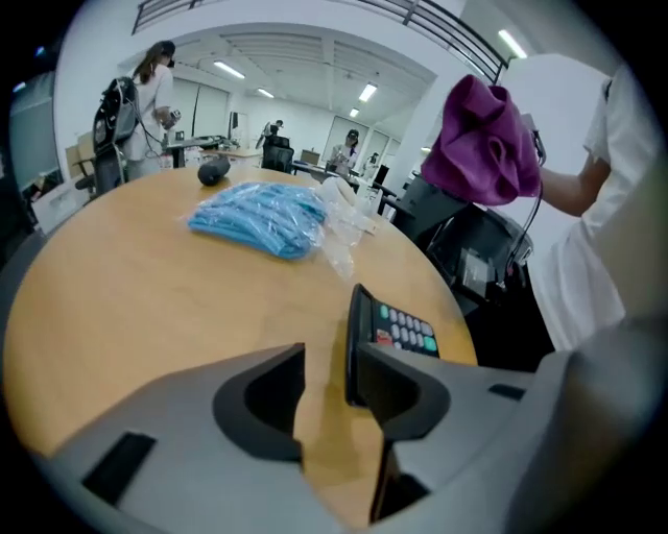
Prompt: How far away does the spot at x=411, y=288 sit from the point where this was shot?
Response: about 27.5 centimetres

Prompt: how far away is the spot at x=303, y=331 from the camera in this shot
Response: about 16.0 centimetres

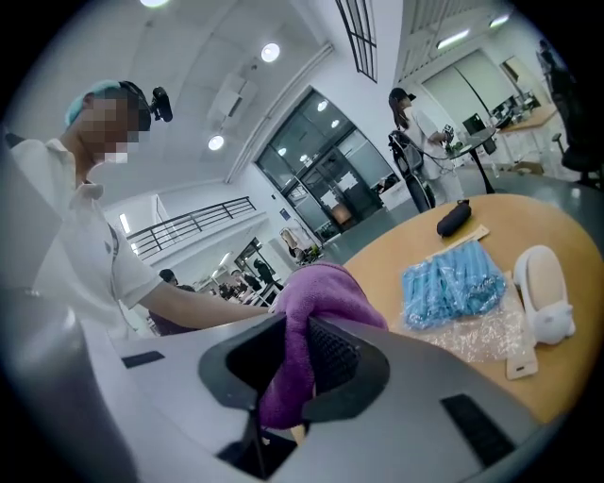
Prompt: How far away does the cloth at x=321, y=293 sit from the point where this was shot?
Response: about 10.4 centimetres

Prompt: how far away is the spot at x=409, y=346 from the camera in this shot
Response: about 4.9 centimetres

